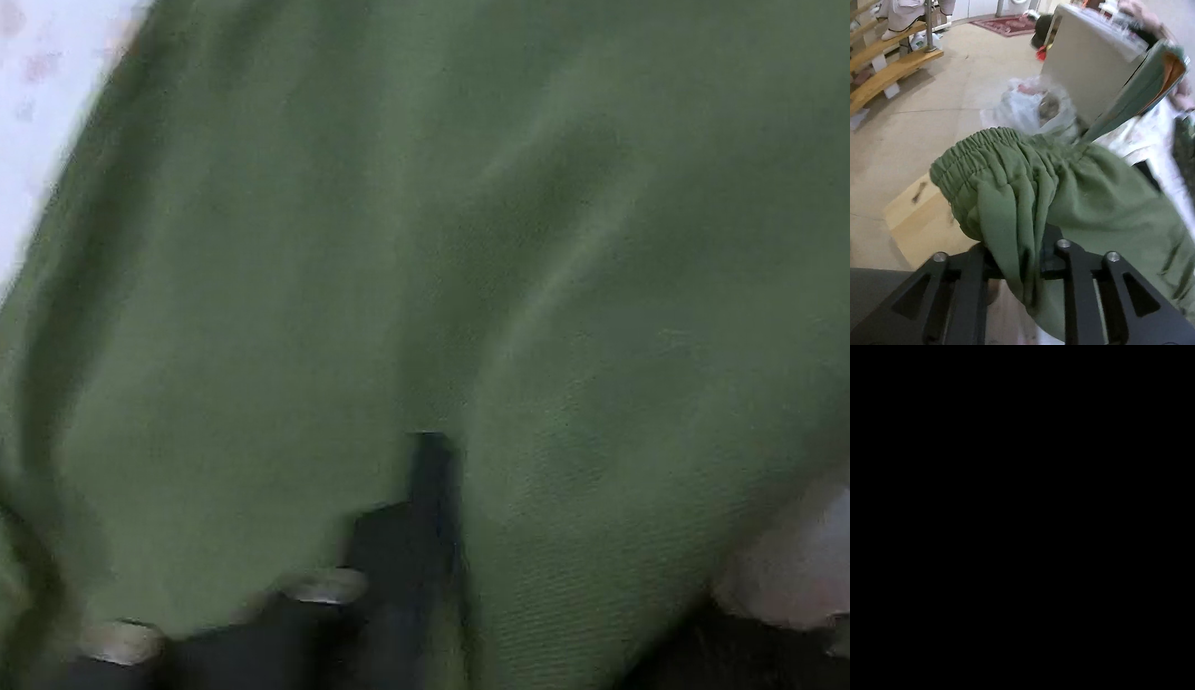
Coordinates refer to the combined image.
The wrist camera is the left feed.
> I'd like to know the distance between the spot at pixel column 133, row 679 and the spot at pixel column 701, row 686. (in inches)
2.5 in.
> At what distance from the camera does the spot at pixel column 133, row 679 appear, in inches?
2.6 in.
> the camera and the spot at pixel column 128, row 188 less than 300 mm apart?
Yep.
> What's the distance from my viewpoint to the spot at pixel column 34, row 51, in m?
0.295 m.
